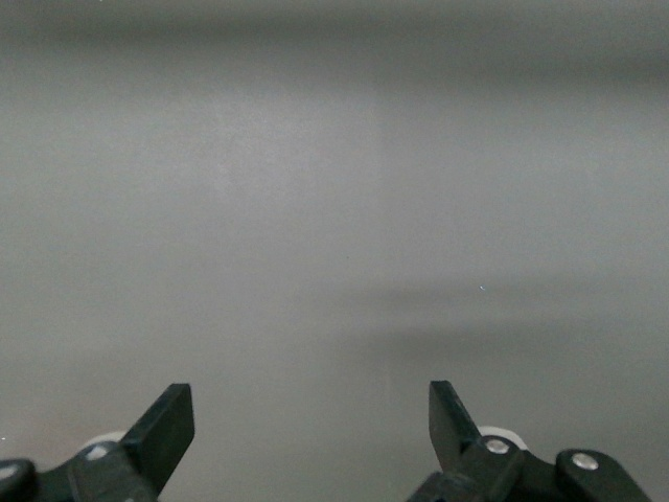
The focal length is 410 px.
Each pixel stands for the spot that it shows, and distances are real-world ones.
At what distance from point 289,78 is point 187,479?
23.33 inches

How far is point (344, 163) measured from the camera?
0.543m

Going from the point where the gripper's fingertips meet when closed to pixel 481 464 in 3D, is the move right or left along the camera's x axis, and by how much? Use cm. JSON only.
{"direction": "right", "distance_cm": 4.5}

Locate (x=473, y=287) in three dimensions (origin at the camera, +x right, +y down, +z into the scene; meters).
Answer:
(0.189, 0.044, 0.565)

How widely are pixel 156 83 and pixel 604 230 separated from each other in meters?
0.638

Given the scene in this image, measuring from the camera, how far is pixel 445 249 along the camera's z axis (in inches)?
21.96

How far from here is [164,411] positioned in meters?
0.127

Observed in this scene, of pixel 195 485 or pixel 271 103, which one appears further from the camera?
pixel 195 485

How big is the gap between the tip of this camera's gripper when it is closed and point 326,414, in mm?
456

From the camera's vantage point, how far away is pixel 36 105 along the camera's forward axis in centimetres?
53.1

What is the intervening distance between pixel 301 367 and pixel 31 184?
0.445m

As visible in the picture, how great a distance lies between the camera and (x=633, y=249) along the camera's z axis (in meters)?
0.560

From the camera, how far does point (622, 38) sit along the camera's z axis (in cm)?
52.4

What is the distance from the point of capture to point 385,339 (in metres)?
0.574

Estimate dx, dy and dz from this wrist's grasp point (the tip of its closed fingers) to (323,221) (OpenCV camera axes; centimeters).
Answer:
(-0.9, -10.9, 38.8)

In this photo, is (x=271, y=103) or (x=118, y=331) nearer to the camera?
(x=271, y=103)

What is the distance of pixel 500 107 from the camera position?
0.535 m

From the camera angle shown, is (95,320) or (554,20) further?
(95,320)

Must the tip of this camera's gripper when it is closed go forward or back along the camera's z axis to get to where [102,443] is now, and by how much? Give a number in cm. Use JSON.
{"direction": "back", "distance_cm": 5.6}

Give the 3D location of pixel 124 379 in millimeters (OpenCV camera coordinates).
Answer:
(-307, 178, 580)

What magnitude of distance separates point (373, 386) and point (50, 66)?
0.612 m

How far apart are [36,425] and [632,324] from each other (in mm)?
876

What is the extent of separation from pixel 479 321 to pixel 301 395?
10.82 inches

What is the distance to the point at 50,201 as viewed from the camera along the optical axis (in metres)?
0.547

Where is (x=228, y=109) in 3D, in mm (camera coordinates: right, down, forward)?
(-144, -193, 533)
